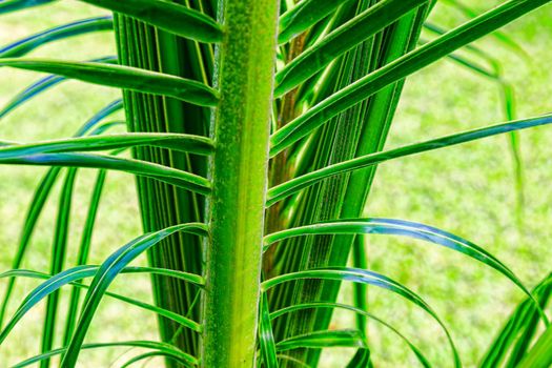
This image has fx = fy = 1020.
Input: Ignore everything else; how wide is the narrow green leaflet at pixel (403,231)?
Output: Maybe 1.3 centimeters.
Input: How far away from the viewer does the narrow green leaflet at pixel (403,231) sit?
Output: Around 89.2 centimeters.
